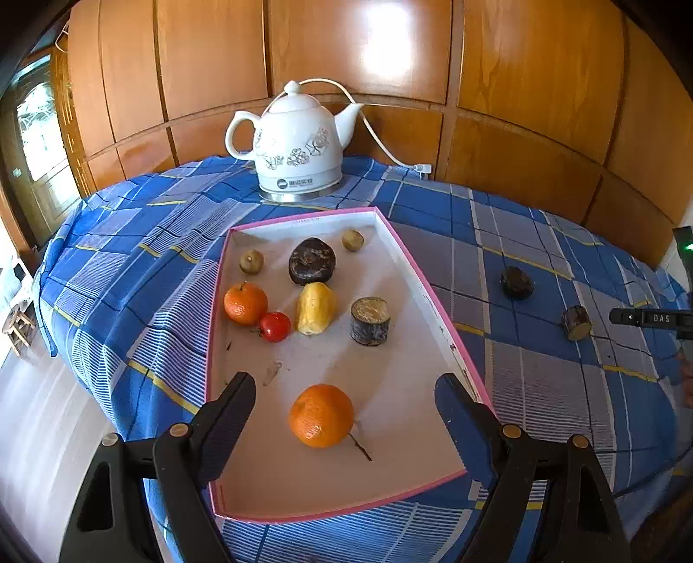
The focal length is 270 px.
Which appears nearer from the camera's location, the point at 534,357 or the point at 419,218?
the point at 534,357

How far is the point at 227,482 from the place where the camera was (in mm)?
138

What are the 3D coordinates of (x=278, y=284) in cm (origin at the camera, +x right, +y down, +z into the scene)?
(-6.8, -1.8, 26.8)

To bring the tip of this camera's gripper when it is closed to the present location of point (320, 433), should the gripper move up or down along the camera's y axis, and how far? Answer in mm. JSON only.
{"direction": "down", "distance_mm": 41}

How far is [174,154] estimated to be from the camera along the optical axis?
2.005ft

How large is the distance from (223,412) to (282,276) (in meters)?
0.208

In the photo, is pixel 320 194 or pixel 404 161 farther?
pixel 404 161

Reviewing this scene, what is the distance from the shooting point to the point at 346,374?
0.201 metres

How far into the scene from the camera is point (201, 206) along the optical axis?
0.391m

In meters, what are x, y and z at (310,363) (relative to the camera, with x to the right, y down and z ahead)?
(-0.027, 0.049, 0.208)

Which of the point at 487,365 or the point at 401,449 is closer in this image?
the point at 401,449

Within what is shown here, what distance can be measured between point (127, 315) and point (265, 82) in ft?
1.796

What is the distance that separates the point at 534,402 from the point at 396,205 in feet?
1.063

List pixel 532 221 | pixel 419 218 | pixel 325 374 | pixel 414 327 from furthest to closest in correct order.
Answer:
pixel 532 221, pixel 419 218, pixel 414 327, pixel 325 374

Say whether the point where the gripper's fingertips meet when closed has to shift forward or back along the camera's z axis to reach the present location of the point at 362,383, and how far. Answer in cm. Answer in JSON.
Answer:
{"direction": "forward", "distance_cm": 6.5}

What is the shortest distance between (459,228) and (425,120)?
25.8 centimetres

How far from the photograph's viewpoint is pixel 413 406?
183 mm

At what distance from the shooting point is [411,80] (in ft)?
1.185

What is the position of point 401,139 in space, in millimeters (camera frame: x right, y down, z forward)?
(116, -332, 461)

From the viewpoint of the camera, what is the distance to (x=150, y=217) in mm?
411

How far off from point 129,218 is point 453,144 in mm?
709

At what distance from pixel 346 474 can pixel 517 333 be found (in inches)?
8.31

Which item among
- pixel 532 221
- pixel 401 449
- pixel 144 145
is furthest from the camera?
pixel 144 145

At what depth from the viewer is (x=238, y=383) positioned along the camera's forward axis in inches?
3.78

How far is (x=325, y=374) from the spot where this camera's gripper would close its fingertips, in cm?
7.5

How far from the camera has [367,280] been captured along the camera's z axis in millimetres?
271

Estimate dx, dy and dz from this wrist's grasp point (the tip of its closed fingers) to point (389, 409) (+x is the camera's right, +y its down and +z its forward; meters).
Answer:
(0.032, 0.043, 0.050)
